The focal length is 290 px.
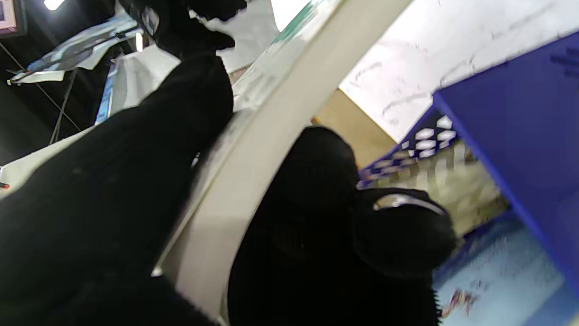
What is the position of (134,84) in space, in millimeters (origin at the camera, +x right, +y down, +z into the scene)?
(-1410, -718, 2471)

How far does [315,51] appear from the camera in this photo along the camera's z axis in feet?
0.244

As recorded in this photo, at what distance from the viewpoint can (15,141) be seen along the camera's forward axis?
2.755 m

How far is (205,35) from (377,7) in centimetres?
21.1

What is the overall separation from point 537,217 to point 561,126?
57mm

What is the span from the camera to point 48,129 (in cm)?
329.9

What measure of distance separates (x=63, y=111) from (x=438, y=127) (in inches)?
190.72

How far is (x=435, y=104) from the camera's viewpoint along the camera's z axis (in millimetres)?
188

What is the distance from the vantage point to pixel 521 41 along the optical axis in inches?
9.97

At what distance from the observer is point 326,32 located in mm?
75

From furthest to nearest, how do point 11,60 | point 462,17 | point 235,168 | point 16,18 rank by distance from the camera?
point 11,60
point 16,18
point 462,17
point 235,168

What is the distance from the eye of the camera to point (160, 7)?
23.5 centimetres

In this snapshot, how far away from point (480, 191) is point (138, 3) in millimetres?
287

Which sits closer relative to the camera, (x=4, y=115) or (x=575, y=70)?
(x=575, y=70)

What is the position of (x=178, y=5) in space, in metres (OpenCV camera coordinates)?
(-0.098, -0.139, 0.243)

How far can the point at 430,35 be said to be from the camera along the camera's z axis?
13.39 inches

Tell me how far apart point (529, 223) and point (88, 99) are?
18.270 feet

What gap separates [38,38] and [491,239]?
16.838 ft

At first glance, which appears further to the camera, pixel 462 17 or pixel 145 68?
pixel 145 68

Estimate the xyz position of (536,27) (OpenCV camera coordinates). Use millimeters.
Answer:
(189, -104, 238)

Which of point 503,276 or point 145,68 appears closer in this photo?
point 503,276

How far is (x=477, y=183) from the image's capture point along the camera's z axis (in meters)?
0.185

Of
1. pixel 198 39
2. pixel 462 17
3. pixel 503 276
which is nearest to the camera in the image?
pixel 503 276
